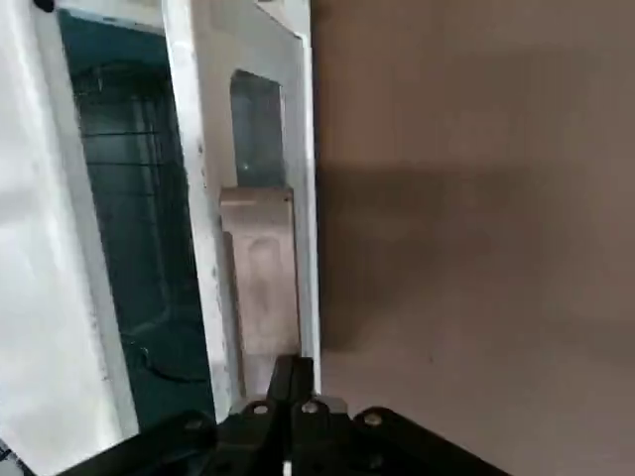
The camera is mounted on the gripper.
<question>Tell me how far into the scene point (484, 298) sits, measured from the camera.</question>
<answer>26.9 cm</answer>
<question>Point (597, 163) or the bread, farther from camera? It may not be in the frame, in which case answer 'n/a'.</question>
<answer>n/a</answer>
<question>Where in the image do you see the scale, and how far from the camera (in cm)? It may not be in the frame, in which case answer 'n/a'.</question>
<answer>n/a</answer>
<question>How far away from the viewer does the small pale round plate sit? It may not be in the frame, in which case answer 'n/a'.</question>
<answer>n/a</answer>
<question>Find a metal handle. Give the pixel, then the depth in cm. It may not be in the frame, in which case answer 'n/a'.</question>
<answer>(260, 288), 15.1 cm</answer>
